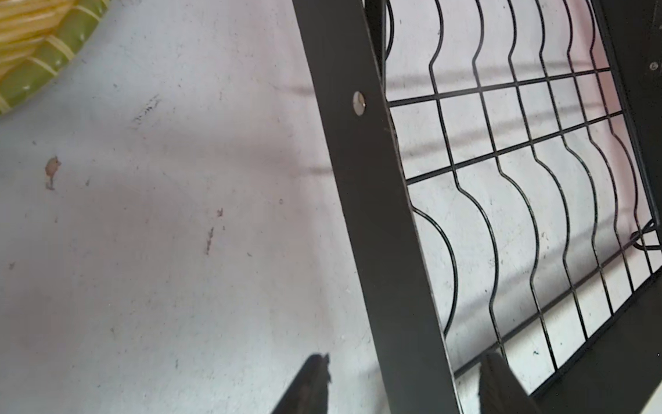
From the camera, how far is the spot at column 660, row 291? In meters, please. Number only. 0.262
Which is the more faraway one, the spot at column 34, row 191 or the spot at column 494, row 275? spot at column 494, row 275
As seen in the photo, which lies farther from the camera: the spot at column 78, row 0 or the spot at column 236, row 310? spot at column 236, row 310
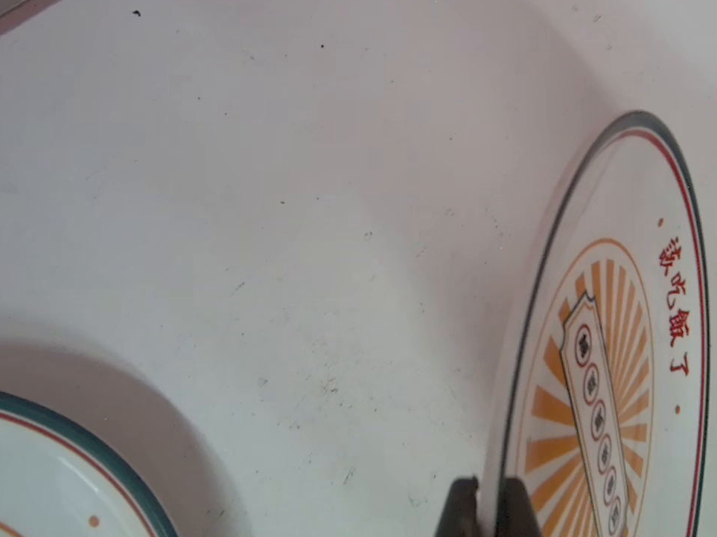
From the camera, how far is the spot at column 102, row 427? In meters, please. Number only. 0.214
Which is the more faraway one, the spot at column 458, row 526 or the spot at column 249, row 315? spot at column 249, row 315
